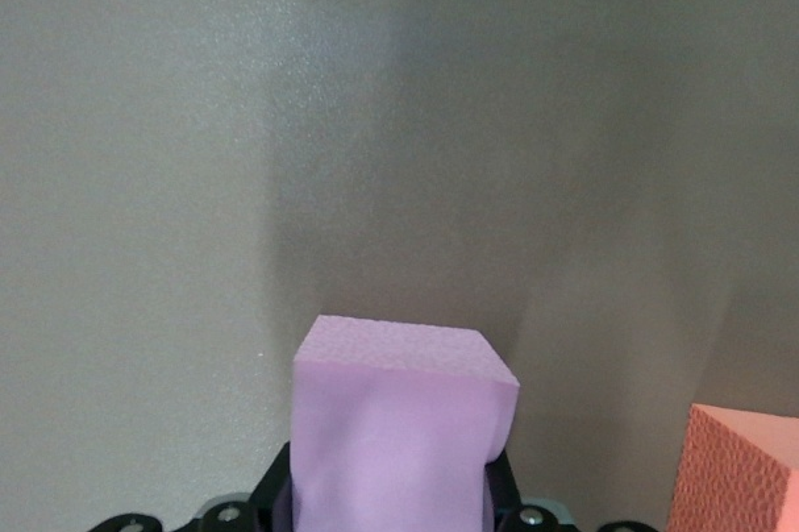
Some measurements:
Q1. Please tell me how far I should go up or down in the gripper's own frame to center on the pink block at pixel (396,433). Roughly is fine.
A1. up 29mm

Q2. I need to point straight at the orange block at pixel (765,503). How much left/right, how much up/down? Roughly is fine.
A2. right 116mm, then down 3mm

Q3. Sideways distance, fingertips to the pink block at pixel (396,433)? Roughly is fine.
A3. right 3mm

